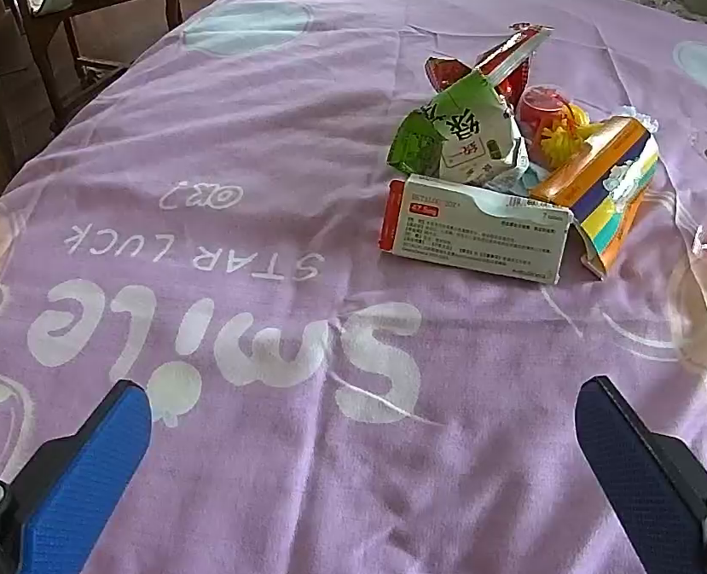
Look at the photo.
### Work out how far the green-and-white wrapper located at (459, 138) is from the camera's viewpoint. (in centimeters) Round it. Leave out the unit.
31

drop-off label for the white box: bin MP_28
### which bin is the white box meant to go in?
bin MP_28

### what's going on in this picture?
a small pile of boxes and wrappers sits on a purple printed cloth, with two blue gripper fingers reaching in from the bottom.

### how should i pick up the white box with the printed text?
grip it lightly across its narrow sides so the thin cardboard doesn't get crushed.

### Where along the depth axis is the purple cloth located at (280, 339), counting from the camera? (in centimeters) Round it. Leave out the unit.
29

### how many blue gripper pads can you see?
there are two blue gripper pads.

